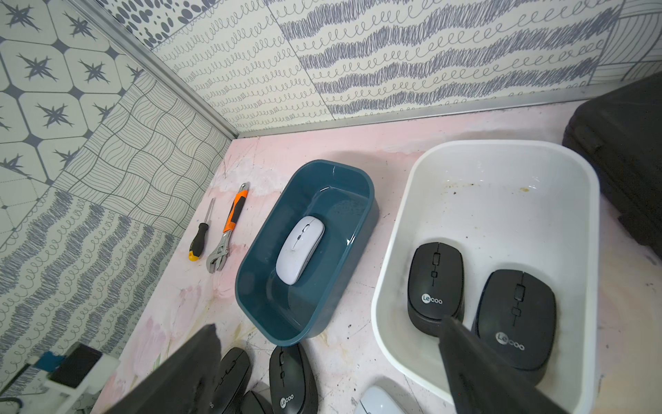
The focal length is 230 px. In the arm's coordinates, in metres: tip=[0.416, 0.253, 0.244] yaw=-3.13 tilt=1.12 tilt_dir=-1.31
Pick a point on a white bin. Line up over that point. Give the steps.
White bin: at (502, 144)
Where the gripper would land: (417, 358)
Error right in the image ≈ 0.138 m
Error up in the image ≈ 0.184 m
Image right, in the arm's axes = (cos(yaw), sin(yaw)) = (cos(-3.13), sin(-3.13)) = (-1.000, -0.012)
Image up, in the arm's axes = (-sin(yaw), cos(yaw)) = (0.012, -1.000)
Move = error right × image right + error up × image up = 0.138 × (-1.000, -0.012) + 0.184 × (0.012, -1.000) = (-0.136, -0.186) m
New position = tip + move = (0.416, 0.253) + (-0.136, -0.186) = (0.280, 0.067) m
Distance to move = √((-0.136)² + (-0.186)²) = 0.230 m
Lined up before the move (within 0.02 m)? 0.230 ≥ 0.02, so no
